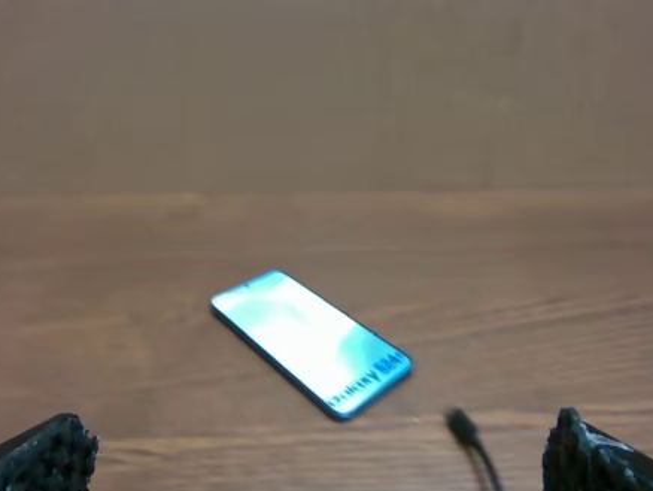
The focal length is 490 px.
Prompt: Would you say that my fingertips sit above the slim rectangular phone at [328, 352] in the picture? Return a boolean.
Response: False

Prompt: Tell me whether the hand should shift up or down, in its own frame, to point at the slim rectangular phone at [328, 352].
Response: Down

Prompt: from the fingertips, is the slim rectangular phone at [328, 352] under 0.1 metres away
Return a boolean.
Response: False

